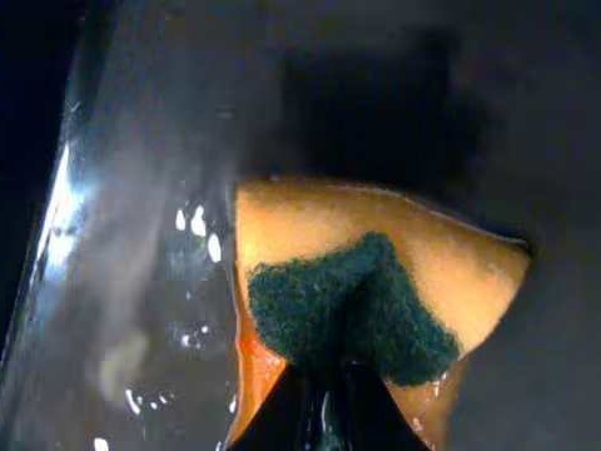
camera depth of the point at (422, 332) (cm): 7.9
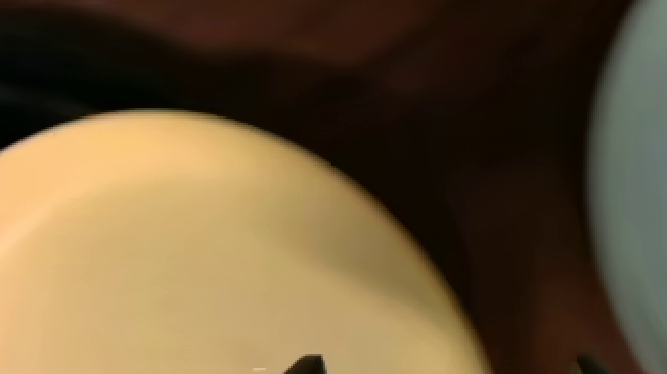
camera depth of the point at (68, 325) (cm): 21.7
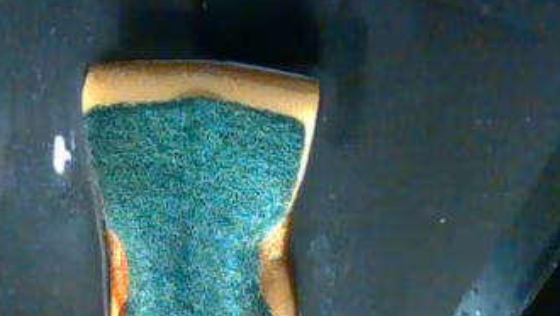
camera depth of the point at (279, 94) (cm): 12.2
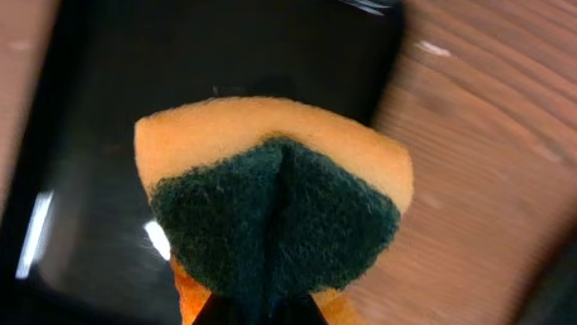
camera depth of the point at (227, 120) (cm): 8.2
